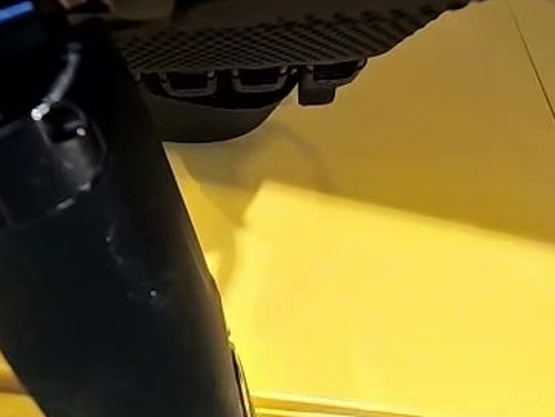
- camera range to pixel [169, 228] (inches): 2
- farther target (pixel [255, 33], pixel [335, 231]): pixel [335, 231]
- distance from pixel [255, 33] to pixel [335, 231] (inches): 6
